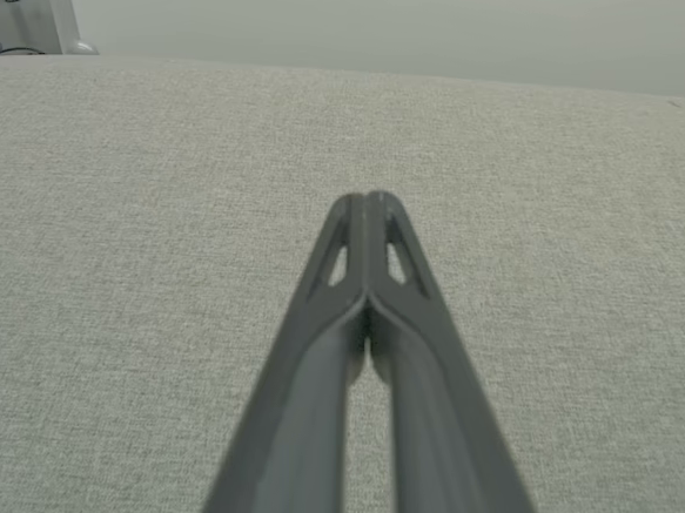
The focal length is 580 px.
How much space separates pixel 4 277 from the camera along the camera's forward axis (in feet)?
0.87

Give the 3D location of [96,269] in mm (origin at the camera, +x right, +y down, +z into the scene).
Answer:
(-115, 5, 271)

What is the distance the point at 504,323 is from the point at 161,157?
0.21 metres

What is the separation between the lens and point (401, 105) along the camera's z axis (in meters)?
0.40

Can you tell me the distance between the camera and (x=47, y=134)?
35.3 cm

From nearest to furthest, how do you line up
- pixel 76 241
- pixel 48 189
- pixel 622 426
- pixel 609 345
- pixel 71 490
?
pixel 71 490
pixel 622 426
pixel 609 345
pixel 76 241
pixel 48 189

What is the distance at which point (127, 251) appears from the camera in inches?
10.97

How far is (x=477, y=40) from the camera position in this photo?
65.0 cm

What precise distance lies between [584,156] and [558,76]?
1.198 feet

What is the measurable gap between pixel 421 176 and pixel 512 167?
5.9cm

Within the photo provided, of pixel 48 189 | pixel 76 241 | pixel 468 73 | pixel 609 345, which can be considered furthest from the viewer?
pixel 468 73

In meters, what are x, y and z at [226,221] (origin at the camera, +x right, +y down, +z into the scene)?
(-0.060, -0.019, 0.296)

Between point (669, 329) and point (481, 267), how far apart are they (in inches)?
3.39

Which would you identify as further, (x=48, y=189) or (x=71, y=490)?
(x=48, y=189)

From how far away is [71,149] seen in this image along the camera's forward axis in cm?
33.8

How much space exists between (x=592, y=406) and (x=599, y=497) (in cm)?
3.4

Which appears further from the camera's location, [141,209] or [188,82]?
[188,82]

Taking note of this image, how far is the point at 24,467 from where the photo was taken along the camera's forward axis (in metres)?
0.21

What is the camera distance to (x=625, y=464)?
21.9 centimetres

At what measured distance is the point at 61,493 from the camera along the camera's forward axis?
0.20 m

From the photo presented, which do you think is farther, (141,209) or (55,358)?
(141,209)

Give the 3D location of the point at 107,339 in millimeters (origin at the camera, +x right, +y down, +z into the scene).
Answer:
(-98, 34, 245)

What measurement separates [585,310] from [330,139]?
0.18 meters
